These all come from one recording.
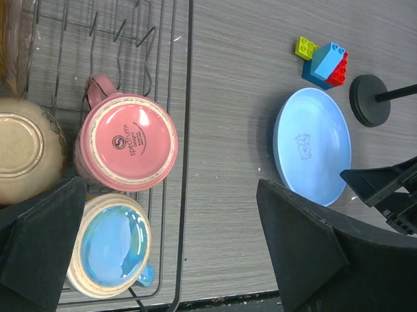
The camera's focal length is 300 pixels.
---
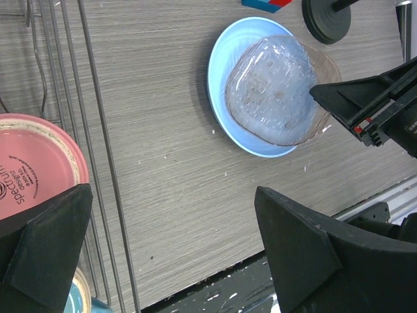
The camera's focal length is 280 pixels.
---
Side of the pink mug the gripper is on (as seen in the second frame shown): right
